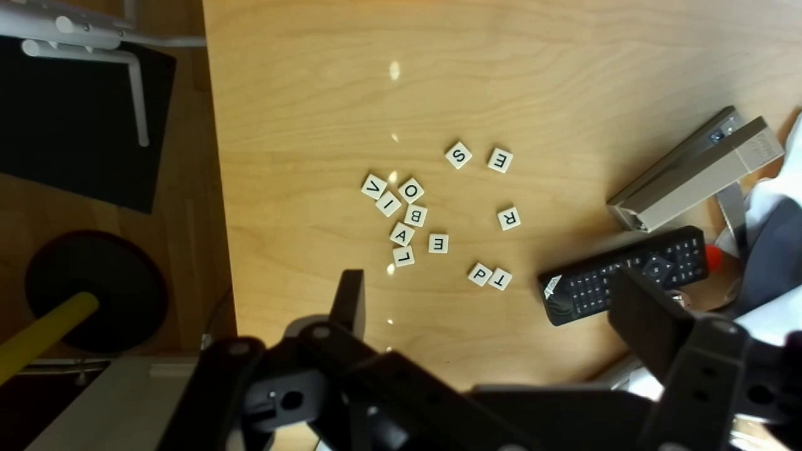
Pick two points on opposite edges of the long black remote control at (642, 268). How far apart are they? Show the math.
Physical size ≈ 15.2 cm
Edges: (543, 300), (704, 249)
Apparent size = √((704 − 543)² + (300 − 249)²) = 169 px
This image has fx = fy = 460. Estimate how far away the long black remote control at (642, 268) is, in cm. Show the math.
Distance from the camera = focal length × physical size ÷ apparent size = 460 × 15.2 ÷ 169 = 41.4 cm
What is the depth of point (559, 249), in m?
0.46
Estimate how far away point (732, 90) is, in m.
0.41
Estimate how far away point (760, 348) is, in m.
0.11
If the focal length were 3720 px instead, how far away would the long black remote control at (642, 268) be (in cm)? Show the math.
Distance from the camera = focal length × physical size ÷ apparent size = 3720 × 15.2 ÷ 169 = 334.6 cm
